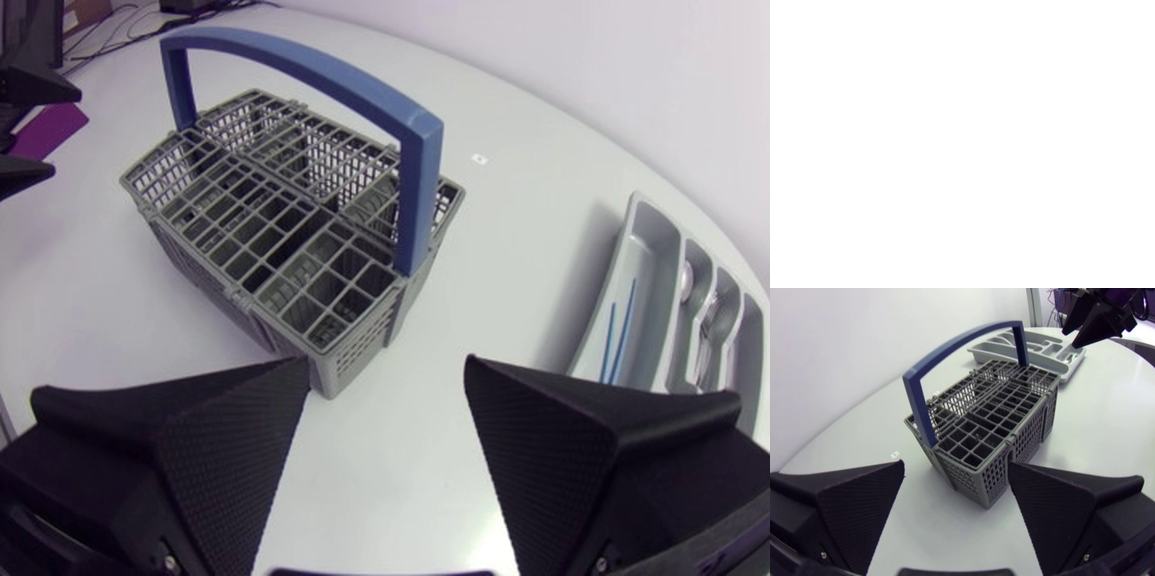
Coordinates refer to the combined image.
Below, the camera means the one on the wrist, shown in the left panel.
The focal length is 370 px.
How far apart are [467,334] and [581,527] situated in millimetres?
268

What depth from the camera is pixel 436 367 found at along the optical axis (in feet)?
0.975

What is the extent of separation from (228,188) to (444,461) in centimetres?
25.3

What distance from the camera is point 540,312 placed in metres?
0.332

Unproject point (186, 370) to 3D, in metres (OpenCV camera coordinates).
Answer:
(-0.167, 0.072, 0.271)

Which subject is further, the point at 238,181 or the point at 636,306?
the point at 636,306

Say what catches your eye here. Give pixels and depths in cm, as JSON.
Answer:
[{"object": "basket", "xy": [278, 224], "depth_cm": 20.7}, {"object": "organizer", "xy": [634, 264], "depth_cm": 37.5}]

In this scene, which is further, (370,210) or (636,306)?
(636,306)

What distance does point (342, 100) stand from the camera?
130mm

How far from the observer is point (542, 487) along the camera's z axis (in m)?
0.064

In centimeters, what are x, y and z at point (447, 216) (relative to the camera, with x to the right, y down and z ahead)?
(3.8, -4.4, 22.1)

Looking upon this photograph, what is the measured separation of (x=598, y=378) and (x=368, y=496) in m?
0.234

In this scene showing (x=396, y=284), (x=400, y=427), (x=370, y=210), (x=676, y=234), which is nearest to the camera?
(x=396, y=284)

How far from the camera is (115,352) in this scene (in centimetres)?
26.7

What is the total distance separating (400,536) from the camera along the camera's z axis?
0.741ft

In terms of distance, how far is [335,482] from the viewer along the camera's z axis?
0.800ft

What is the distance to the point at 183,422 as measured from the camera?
4.5cm

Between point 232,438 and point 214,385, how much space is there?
1.1 centimetres
